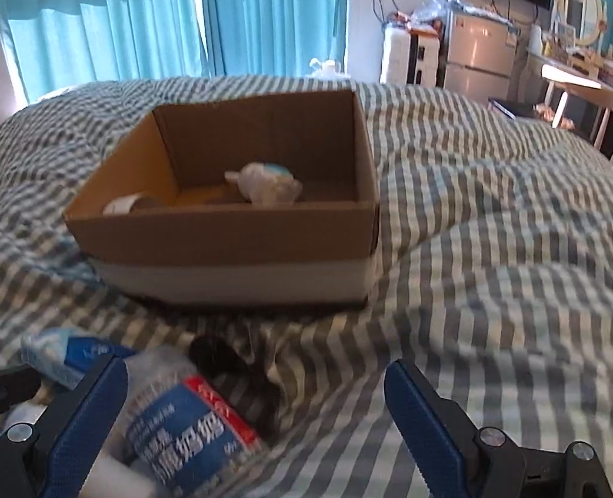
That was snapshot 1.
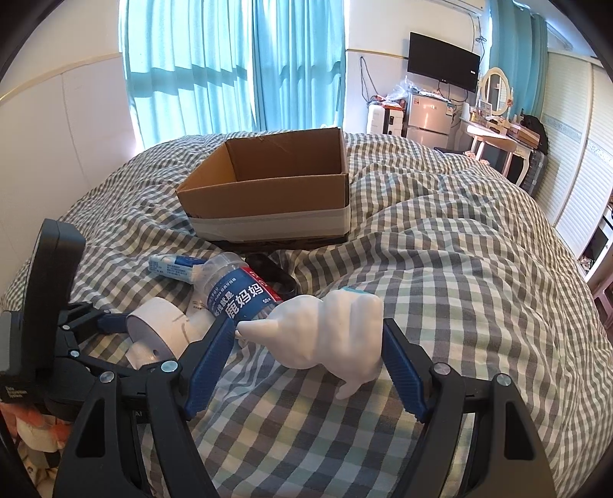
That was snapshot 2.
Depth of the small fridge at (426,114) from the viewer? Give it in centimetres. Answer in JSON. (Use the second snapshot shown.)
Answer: {"answer_cm": 150.7}
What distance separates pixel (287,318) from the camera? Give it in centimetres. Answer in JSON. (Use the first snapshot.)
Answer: {"answer_cm": 26.4}
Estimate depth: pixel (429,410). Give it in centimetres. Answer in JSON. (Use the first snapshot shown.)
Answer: {"answer_cm": 8.4}
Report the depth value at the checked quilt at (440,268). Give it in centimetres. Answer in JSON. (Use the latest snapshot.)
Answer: {"answer_cm": 19.0}
